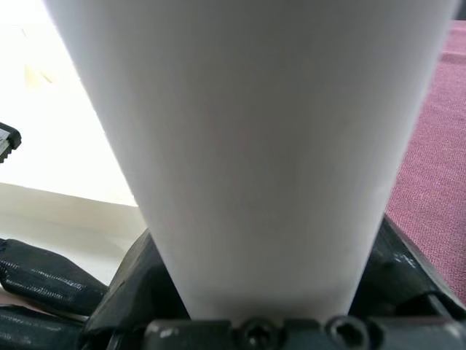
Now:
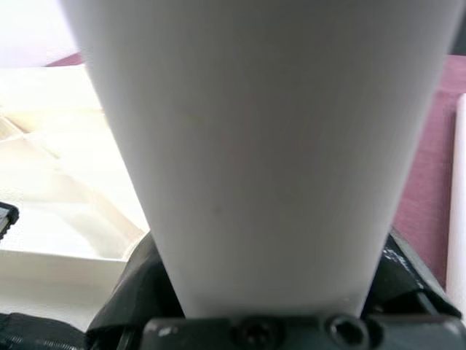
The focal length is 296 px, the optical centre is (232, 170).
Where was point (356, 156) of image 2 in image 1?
out of view
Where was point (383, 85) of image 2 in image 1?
out of view
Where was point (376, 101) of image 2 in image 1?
out of view
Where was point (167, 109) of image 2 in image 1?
out of view
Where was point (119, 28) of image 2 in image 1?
out of view
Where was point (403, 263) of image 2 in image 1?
on the gripper
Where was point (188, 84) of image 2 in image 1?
out of view
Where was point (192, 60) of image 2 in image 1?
out of view
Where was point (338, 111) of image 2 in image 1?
out of view
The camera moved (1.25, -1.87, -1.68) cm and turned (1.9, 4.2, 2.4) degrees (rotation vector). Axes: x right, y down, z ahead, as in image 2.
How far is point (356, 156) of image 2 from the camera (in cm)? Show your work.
In image 1: out of view, so can't triangulate
Depth ≈ 4.8 cm
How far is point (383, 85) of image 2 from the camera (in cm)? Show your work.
In image 1: out of view, so can't triangulate
Depth ≈ 4.3 cm
